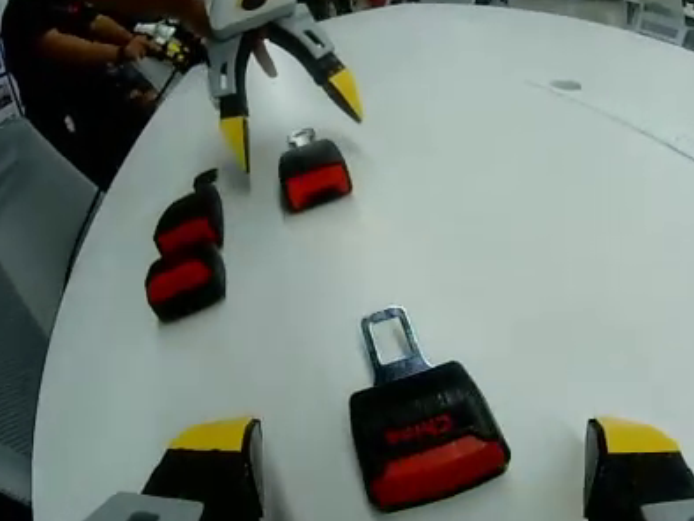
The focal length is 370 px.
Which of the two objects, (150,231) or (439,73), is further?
(439,73)

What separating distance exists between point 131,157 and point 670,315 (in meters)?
0.755

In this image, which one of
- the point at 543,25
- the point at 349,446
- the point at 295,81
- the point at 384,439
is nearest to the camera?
the point at 384,439

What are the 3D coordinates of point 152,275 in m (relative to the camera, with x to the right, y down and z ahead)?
(-0.125, 0.009, 0.215)

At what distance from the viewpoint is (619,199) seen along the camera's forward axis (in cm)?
19.9

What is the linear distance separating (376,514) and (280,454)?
0.158ft

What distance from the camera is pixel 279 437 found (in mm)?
148

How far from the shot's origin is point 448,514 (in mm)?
106

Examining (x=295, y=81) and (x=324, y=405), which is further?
(x=295, y=81)

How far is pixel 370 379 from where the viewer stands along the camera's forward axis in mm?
159

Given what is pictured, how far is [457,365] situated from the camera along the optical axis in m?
0.127

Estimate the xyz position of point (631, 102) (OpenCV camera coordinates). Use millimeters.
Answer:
(322, -190, 310)

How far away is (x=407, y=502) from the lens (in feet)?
0.347

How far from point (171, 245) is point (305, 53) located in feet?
0.634

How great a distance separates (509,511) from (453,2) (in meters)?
1.753

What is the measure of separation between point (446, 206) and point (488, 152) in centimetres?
8.5

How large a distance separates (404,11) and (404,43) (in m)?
0.722

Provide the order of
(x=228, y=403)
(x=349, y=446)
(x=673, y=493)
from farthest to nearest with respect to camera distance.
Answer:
(x=228, y=403), (x=349, y=446), (x=673, y=493)

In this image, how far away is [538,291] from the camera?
0.549ft

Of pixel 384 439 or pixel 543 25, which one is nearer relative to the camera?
pixel 384 439

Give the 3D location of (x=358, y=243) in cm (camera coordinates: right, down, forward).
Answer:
(0.7, -1.0, 23.2)

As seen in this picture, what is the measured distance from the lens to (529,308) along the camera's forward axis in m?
0.161

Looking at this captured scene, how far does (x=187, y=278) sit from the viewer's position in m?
0.212
